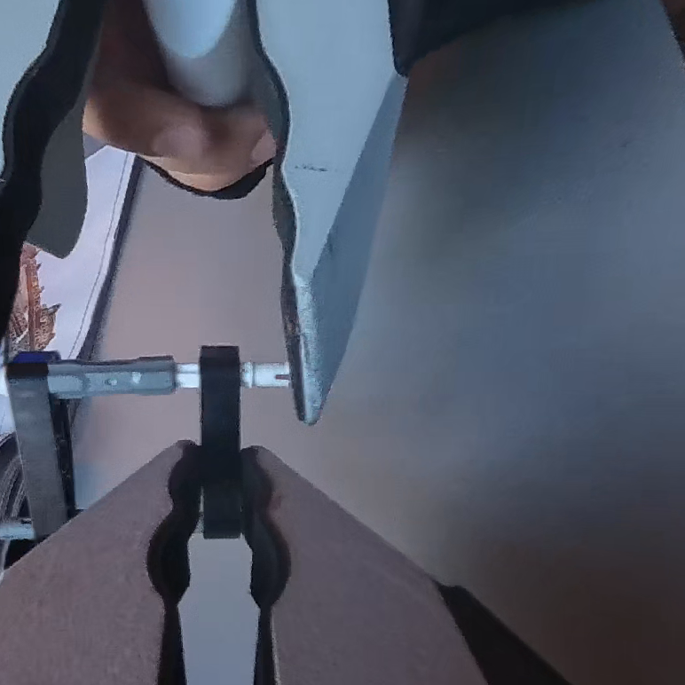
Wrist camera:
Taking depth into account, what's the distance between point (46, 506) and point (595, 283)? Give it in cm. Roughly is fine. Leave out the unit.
15
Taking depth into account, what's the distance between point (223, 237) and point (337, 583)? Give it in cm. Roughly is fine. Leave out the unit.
23
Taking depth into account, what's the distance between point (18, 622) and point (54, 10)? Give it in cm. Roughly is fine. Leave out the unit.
12
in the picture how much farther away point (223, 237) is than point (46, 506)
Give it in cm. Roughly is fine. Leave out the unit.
17
